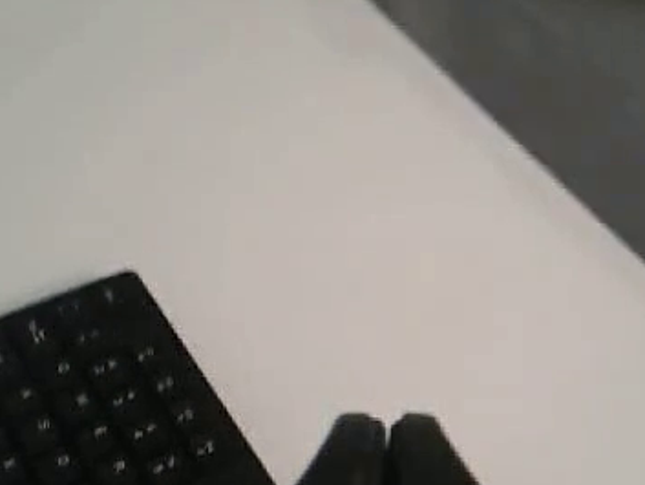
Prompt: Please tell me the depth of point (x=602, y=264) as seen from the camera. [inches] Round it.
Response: In camera coordinates, point (x=602, y=264) has a depth of 22 inches.

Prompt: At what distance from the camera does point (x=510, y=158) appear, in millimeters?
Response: Relative to the camera, point (x=510, y=158) sits at a depth of 614 millimeters.

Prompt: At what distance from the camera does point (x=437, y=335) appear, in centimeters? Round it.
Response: The camera sees point (x=437, y=335) at a depth of 50 centimeters.

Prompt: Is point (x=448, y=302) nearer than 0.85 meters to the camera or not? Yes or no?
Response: Yes

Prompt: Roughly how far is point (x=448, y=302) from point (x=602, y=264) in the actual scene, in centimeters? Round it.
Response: The segment joining point (x=448, y=302) and point (x=602, y=264) has a length of 12 centimeters.

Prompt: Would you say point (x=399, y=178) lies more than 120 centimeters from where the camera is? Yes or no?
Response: No

